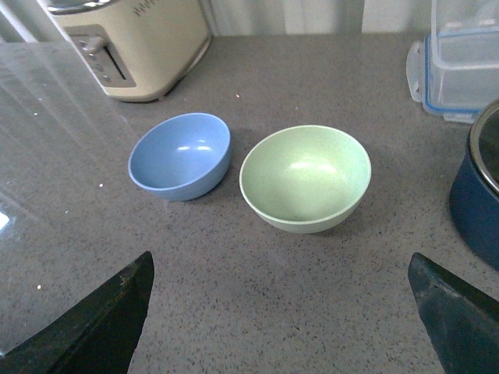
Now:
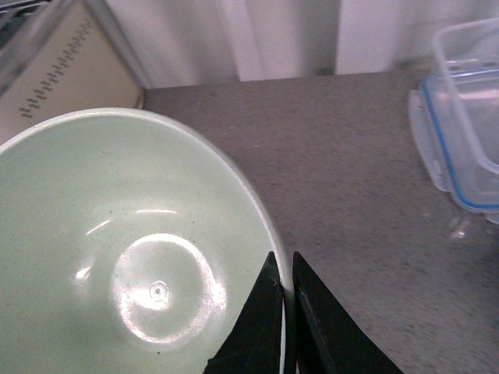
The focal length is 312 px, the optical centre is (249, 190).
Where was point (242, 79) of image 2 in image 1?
[287, 32]
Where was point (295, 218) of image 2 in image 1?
[303, 113]
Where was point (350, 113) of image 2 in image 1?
[363, 56]
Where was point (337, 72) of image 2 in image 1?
[362, 31]
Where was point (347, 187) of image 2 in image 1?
[346, 98]
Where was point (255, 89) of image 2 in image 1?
[296, 39]
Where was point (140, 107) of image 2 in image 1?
[207, 46]
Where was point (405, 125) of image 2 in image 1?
[404, 64]
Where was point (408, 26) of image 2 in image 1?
out of view
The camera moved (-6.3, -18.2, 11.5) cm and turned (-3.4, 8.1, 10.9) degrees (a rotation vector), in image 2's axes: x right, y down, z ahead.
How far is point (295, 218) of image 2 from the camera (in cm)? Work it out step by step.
Match in image 1: (303, 113)
Lens distortion: small
With the camera's turn undone = (303, 113) rotated by (3.4, -8.1, -10.9) degrees = (242, 89)
Shift in y = 89 - 218 = -129 px
Pixels from centre = 89 - 190 = -101 px
Depth = (focal length × move down - pixels from centre × move ahead) / shift = (312 × (-18.2) - (-101) × 11.5) / (-129) = (-5678.4 - (-1161.5)) / (-129) = -4516.9 / (-129) = 35.0 cm
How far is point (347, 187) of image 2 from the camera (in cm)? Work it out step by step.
Match in image 1: (346, 98)
Lens distortion: small
With the camera's turn undone = (346, 98) rotated by (3.4, -8.1, -10.9) degrees = (281, 68)
Shift in y = 68 - 187 = -119 px
Pixels from centre = 68 - 190 = -122 px
Depth = (focal length × move down - pixels from centre × move ahead) / shift = (312 × (-18.2) - (-122) × 11.5) / (-119) = (-5678.4 - (-1403)) / (-119) = -4275.4 / (-119) = 35.9 cm
